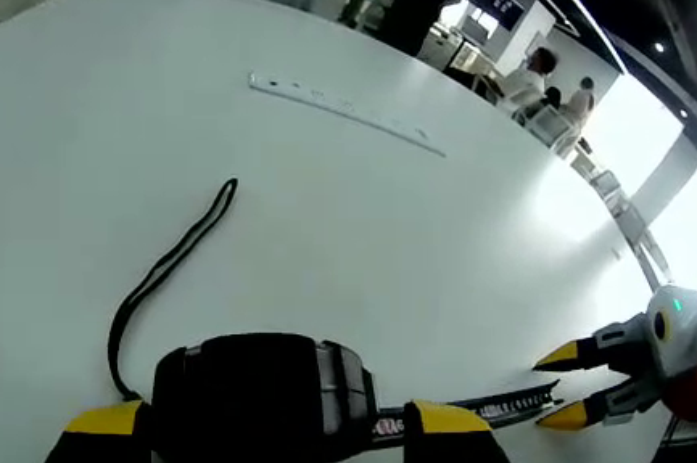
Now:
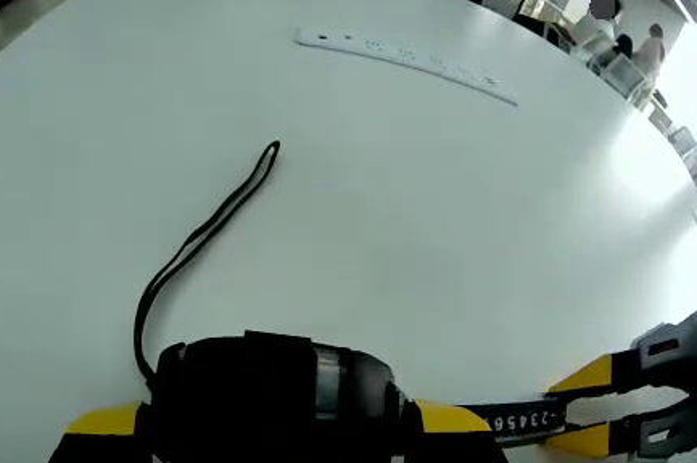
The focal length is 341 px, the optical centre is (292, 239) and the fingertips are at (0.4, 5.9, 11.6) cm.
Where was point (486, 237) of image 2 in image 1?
[420, 271]
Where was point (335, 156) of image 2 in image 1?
[285, 196]
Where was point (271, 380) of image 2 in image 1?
[274, 373]
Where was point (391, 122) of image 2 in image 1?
[334, 168]
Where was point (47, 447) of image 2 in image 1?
[29, 454]
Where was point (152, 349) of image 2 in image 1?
[125, 366]
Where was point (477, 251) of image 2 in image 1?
[412, 283]
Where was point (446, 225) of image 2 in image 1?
[384, 261]
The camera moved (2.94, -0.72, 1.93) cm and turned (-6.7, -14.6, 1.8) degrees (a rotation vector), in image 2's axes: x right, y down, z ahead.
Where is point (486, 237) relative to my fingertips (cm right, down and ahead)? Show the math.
Same point in image 1: (420, 271)
Lens distortion: too large to triangulate
Estimated depth ≈ 22.0 cm
Right of the camera ≈ 14.2 cm
Down from the camera ≈ -0.2 cm
From the fingertips = (right, down, depth) - fingertips = (14.2, -0.2, 22.0) - (0.4, 5.9, 11.6) = (13.8, -6.1, 10.4) cm
Between the fingers? no
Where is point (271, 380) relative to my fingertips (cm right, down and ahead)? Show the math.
Same point in image 1: (274, 373)
Lens distortion: small
With the camera's turn undone = (274, 373) rotated by (6.7, 14.6, -1.8) degrees = (365, 330)
Parallax in x = 365 - 271 = 94 px
Pixels from centre = 365 - 292 = 73 px
Depth = (focal length × move right - pixels from centre × move ahead) / parallax = (341 × 2.94 - 73 × 1.93) / 94 = (1002.54 - 140.89) / 94 = 861.65 / 94 = 9.2 cm
Right of the camera ≈ -0.6 cm
Down from the camera ≈ 4.0 cm
From the fingertips = (right, down, depth) - fingertips = (-0.6, 4.0, 9.2) - (0.4, 5.9, 11.6) = (-1.0, -1.9, -2.4) cm
Between the fingers? no
